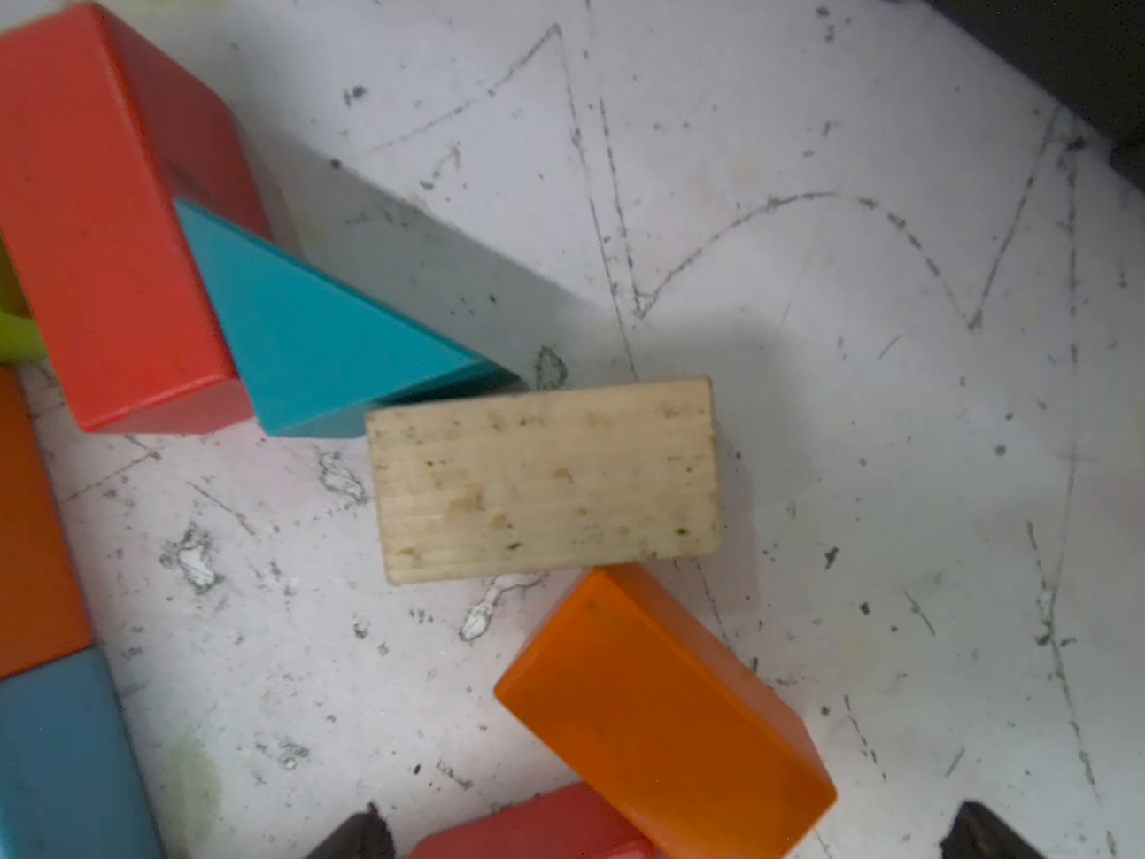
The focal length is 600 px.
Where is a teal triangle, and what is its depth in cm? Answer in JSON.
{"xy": [327, 352], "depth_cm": 10.0}
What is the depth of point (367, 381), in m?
0.100
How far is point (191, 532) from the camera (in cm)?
13.3
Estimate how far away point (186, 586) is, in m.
0.135
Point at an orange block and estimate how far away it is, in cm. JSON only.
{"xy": [628, 688], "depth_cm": 10.6}
